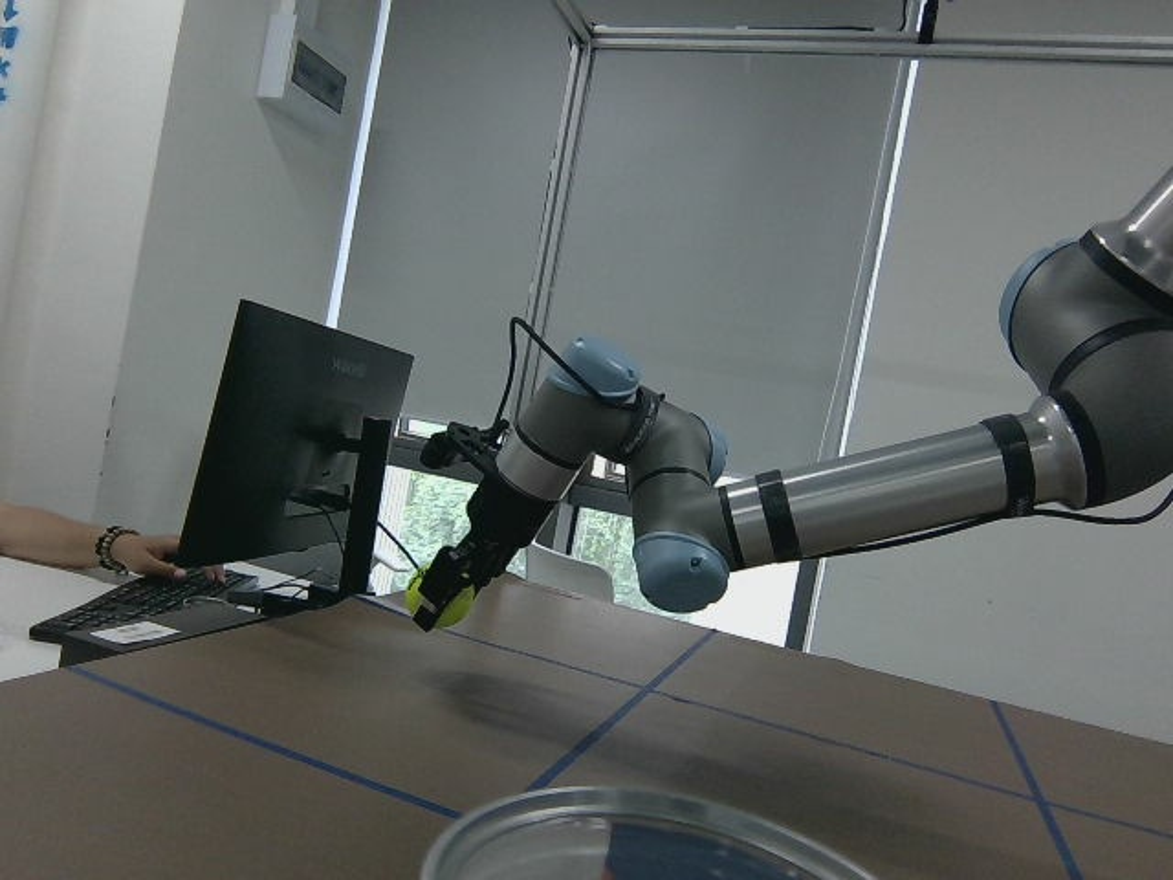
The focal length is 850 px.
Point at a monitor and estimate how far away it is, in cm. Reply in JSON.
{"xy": [306, 404], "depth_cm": 113.3}
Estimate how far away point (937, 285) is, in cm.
230.5
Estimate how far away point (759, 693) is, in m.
0.996
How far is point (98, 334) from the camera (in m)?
2.033
